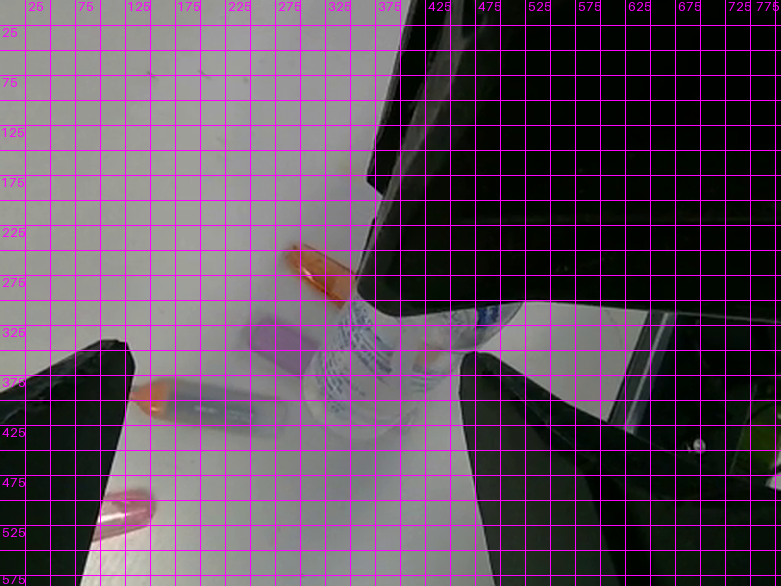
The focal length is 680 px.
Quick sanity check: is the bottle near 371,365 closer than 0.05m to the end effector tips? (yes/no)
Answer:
yes
